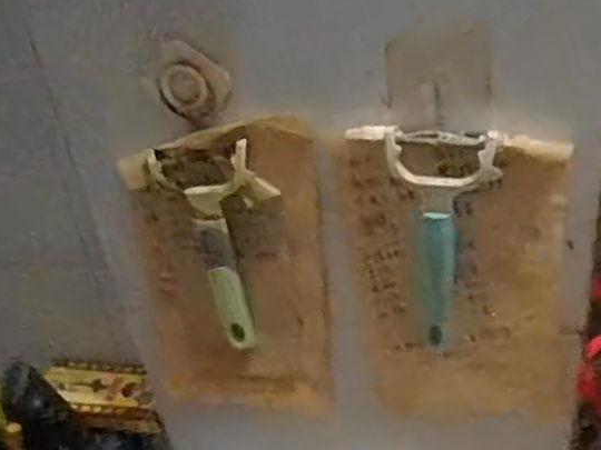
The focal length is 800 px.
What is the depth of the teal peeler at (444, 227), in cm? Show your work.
Edges: (440, 131), (440, 348)
Actual size ≈ 13.3 cm
Size in the image = 348 - 131 = 217 px
Depth = focal length · actual size / size in the image = 800 · 13.3 / 217 = 49.0 cm
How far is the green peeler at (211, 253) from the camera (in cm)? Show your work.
Edges: (154, 150), (247, 350)
Actual size ≈ 14.6 cm
Size in the image = √((247 - 154)² + (350 - 150)²) = 221 px
Depth = focal length · actual size / size in the image = 800 · 14.6 / 221 = 52.9 cm
